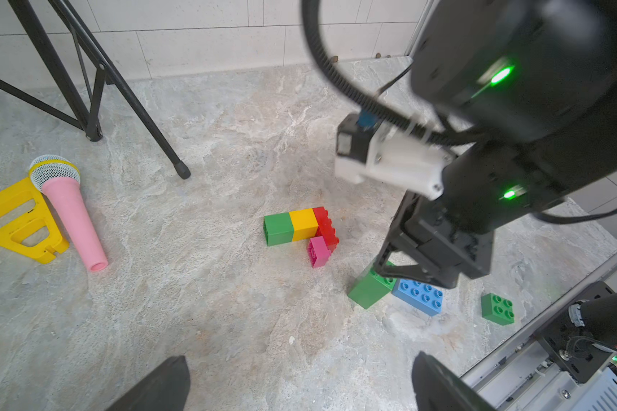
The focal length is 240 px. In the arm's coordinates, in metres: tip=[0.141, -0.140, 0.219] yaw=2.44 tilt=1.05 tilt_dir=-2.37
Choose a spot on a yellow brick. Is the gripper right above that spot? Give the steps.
Yellow brick: at (303, 225)
Where the gripper would land: (271, 383)
Error right in the picture ≈ 0.033 m
Error up in the picture ≈ 0.182 m
Picture right, in the arm's axes = (cos(yaw), sin(yaw)) = (cos(2.44), sin(2.44)) = (-0.764, 0.645)
Picture up, in the arm's axes = (-sin(yaw), cos(yaw)) = (-0.645, -0.764)
Move = error right * picture right + error up * picture up = 0.033 * (-0.764, 0.645) + 0.182 * (-0.645, -0.764) = (-0.143, -0.118) m
Goal = tip + move = (0.141, -0.140) + (-0.143, -0.118) = (-0.002, -0.258) m
Length of the move = sqrt((-0.143)^2 + (-0.118)^2) = 0.185 m
Lined up (within 0.02 m)? 0.185 >= 0.02, so no
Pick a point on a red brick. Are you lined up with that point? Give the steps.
Red brick: at (325, 225)
Where the gripper would land: (271, 383)
Error right in the picture ≈ 0.065 m
Error up in the picture ≈ 0.186 m
Picture right, in the arm's axes = (cos(yaw), sin(yaw)) = (cos(2.44), sin(2.44)) = (-0.764, 0.645)
Picture up, in the arm's axes = (-sin(yaw), cos(yaw)) = (-0.645, -0.764)
Move = error right * picture right + error up * picture up = 0.065 * (-0.764, 0.645) + 0.186 * (-0.645, -0.764) = (-0.170, -0.100) m
Goal = tip + move = (0.141, -0.140) + (-0.170, -0.100) = (-0.029, -0.240) m
Length of the move = sqrt((-0.170)^2 + (-0.100)^2) = 0.197 m
Lined up (within 0.02 m)? 0.197 >= 0.02, so no
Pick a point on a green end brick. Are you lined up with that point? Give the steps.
Green end brick: at (277, 229)
Where the gripper would land: (271, 383)
Error right in the picture ≈ -0.005 m, ignoring height (the point only appears right of the landing spot because of the viewpoint)
Error up in the picture ≈ 0.173 m
Picture right, in the arm's axes = (cos(yaw), sin(yaw)) = (cos(2.44), sin(2.44)) = (-0.764, 0.645)
Picture up, in the arm's axes = (-sin(yaw), cos(yaw)) = (-0.645, -0.764)
Move = error right * picture right + error up * picture up = -0.005 * (-0.764, 0.645) + 0.173 * (-0.645, -0.764) = (-0.108, -0.135) m
Goal = tip + move = (0.141, -0.140) + (-0.108, -0.135) = (0.033, -0.275) m
Length of the move = sqrt((-0.108)^2 + (-0.135)^2) = 0.173 m
Lined up (within 0.02 m)? 0.173 >= 0.02, so no
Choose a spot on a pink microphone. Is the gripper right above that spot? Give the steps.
Pink microphone: at (73, 217)
Where the gripper would land: (271, 383)
Error right in the picture ≈ -0.264 m
Error up in the picture ≈ 0.170 m
Picture right, in the arm's axes = (cos(yaw), sin(yaw)) = (cos(2.44), sin(2.44)) = (-0.764, 0.645)
Picture up, in the arm's axes = (-sin(yaw), cos(yaw)) = (-0.645, -0.764)
Move = error right * picture right + error up * picture up = -0.264 * (-0.764, 0.645) + 0.170 * (-0.645, -0.764) = (0.092, -0.300) m
Goal = tip + move = (0.141, -0.140) + (0.092, -0.300) = (0.233, -0.440) m
Length of the move = sqrt(0.092^2 + (-0.300)^2) = 0.314 m
Lined up (within 0.02 m)? 0.314 >= 0.02, so no
